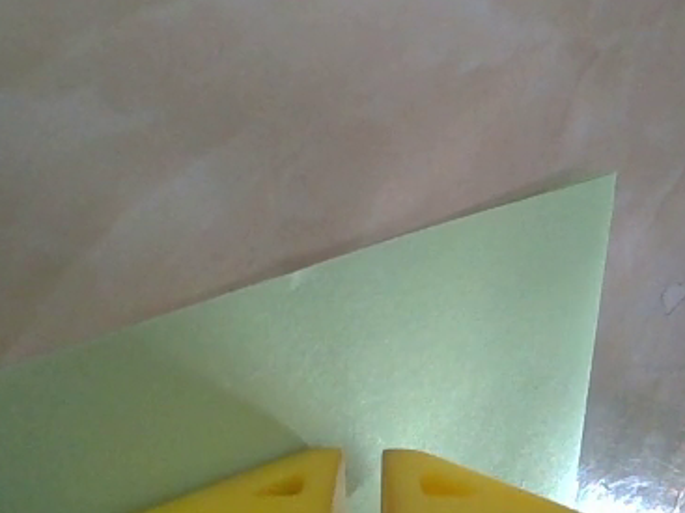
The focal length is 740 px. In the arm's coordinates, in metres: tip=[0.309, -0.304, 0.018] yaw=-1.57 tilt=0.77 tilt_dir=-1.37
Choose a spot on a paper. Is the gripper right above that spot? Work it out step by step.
Paper: at (443, 323)
Going straight down, the gripper lands at: (345, 473)
Offset right in the image ~ 0.018 m
Offset up in the image ~ 0.016 m
Image right, in the arm's axes = (cos(yaw), sin(yaw)) = (cos(-1.57), sin(-1.57)) = (0.001, -1.000)
Image up, in the arm's axes = (-sin(yaw), cos(yaw)) = (1.000, 0.001)
Move = offset right * image right + offset up * image up = 0.018 * (0.001, -1.000) + 0.016 * (1.000, 0.001) = (0.016, -0.018) m
New position = tip + move = (0.309, -0.304) + (0.016, -0.018) = (0.325, -0.322) m
Length of the move = sqrt(0.016**2 + (-0.018)**2) = 0.024 m
Lined up (within 0.02 m)? 0.024 >= 0.02, so no
